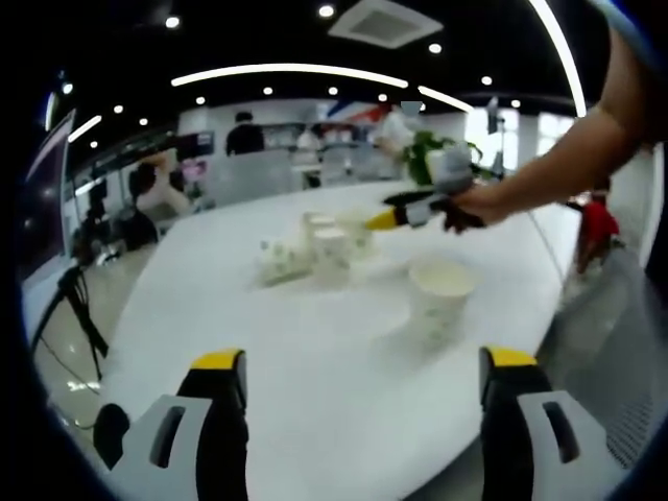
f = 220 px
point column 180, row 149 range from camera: 74.1 inches
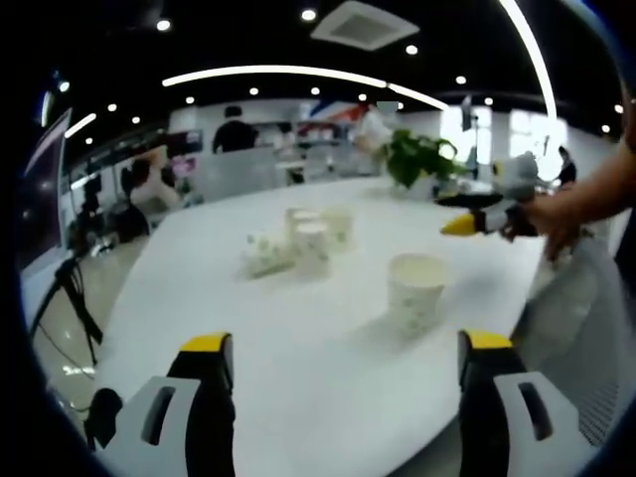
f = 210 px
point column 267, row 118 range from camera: 170.6 inches
